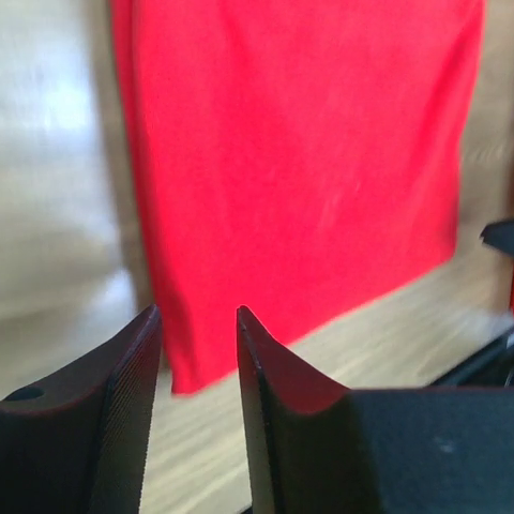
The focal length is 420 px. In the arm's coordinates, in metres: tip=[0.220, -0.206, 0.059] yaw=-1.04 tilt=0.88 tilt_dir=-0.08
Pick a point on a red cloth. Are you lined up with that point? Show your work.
Red cloth: pixel (295, 125)
Spot straight below the gripper: (138, 287)
Offset right in the image ≈ 0.084 m
Offset up in the image ≈ 0.075 m
Image right, in the arm's axes = (cos(yaw), sin(yaw)) = (cos(-1.04), sin(-1.04)) = (0.506, -0.862)
Image up, in the arm's axes = (-sin(yaw), cos(yaw)) = (0.862, 0.506)
Move = offset right × image right + offset up × image up = 0.084 × (0.506, -0.862) + 0.075 × (0.862, 0.506) = (0.107, -0.034) m
Target = tip + move = (0.220, -0.206) + (0.107, -0.034) = (0.327, -0.240) m
Distance to move = √(0.107² + (-0.034)²) = 0.112 m
Lined up (within 0.02 m)? 0.112 ≥ 0.02, so no
